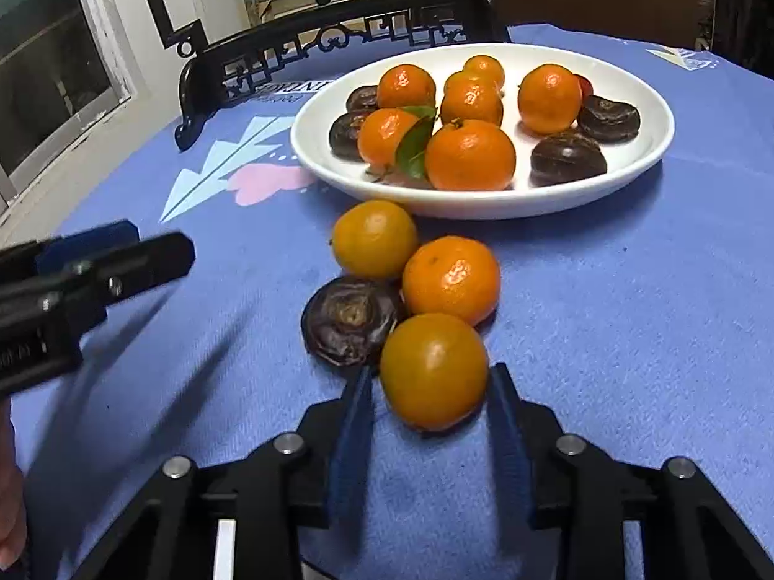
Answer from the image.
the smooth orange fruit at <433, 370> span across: 3.4 centimetres
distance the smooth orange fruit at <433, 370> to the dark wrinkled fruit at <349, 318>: 4.4 centimetres
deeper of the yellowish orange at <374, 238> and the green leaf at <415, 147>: The green leaf
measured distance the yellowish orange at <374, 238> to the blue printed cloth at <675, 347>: 13.1 centimetres
